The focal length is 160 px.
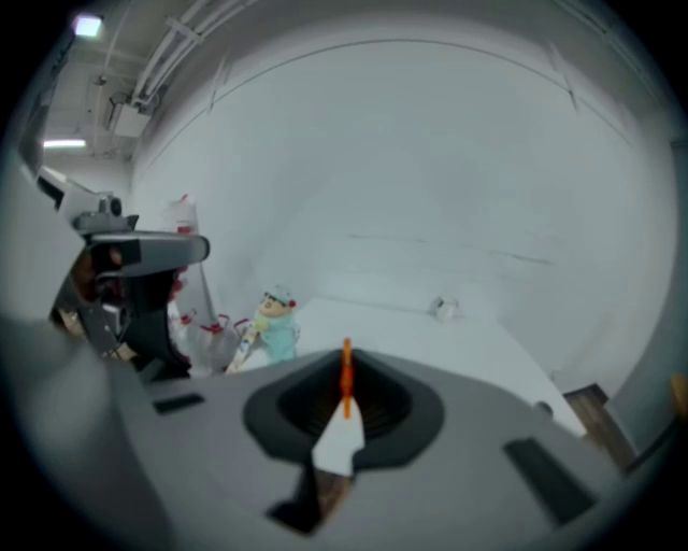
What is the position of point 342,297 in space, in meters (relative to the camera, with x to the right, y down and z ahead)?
(-0.016, 0.124, 0.771)

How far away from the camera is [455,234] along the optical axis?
0.558 meters

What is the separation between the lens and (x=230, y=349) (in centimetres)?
89.9

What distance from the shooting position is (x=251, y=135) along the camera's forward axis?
0.684m

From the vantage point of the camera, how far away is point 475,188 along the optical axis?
0.488 meters

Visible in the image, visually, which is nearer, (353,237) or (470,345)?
(470,345)

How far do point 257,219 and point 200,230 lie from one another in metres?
0.683

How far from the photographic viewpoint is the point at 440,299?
2.049 feet

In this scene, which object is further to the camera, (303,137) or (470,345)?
(303,137)

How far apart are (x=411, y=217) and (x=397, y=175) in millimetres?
176

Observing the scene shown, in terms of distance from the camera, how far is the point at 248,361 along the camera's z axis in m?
0.368

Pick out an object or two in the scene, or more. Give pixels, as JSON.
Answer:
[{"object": "stick", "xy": [346, 377]}]

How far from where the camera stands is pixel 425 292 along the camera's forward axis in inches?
25.55

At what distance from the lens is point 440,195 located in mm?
540

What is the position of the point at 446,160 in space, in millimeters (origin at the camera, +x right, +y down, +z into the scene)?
(390, -429, 495)

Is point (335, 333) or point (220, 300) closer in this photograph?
point (335, 333)

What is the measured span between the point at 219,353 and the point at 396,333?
1.104 metres

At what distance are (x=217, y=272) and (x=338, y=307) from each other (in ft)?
3.298
